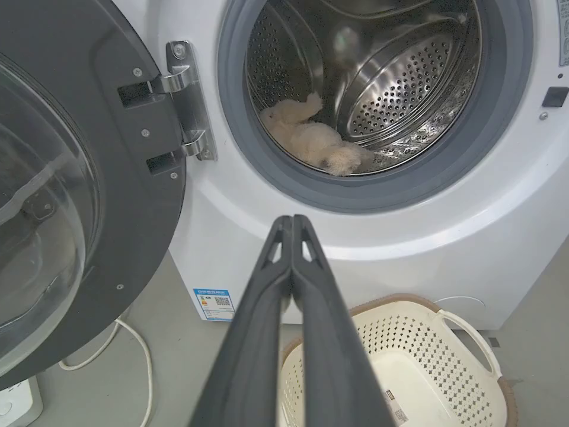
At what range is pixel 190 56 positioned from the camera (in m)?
0.344

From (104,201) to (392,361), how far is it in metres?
0.573

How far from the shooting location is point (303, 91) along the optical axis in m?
0.575

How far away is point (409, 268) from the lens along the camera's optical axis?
0.476 meters

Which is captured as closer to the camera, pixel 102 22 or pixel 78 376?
pixel 102 22

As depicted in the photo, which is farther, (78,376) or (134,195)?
(78,376)

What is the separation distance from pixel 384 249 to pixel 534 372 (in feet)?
1.412

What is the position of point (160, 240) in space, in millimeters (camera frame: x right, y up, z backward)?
(-160, -35, -389)

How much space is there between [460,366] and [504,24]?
19.17 inches

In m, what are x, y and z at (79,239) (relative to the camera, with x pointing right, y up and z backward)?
(-0.170, -0.021, -0.250)

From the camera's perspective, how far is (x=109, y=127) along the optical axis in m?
0.301

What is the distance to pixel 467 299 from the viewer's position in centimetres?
51.1

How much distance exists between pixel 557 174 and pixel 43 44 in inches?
22.04

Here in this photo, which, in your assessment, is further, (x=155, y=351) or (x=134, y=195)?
(x=155, y=351)

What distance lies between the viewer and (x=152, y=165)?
351 millimetres

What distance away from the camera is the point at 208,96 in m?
0.374

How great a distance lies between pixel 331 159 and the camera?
508 millimetres

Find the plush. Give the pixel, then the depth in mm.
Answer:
[312,140], 551 mm
